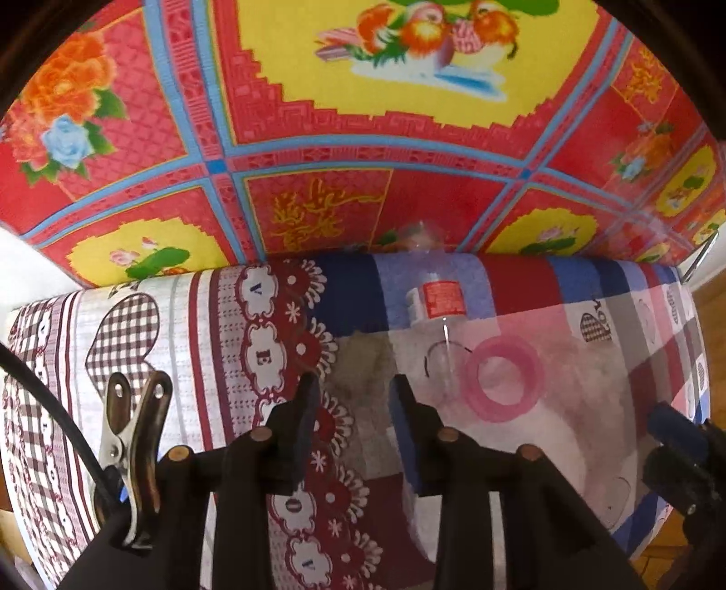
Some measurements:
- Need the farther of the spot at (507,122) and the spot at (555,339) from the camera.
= spot at (555,339)
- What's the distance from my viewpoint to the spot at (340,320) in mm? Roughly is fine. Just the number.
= 152
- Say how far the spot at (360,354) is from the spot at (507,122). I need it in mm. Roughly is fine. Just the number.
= 134
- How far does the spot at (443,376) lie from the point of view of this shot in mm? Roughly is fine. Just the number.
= 142
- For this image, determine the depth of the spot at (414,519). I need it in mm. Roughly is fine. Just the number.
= 113
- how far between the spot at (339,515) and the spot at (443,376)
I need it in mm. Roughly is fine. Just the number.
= 93
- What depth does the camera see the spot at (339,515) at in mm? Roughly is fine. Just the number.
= 114
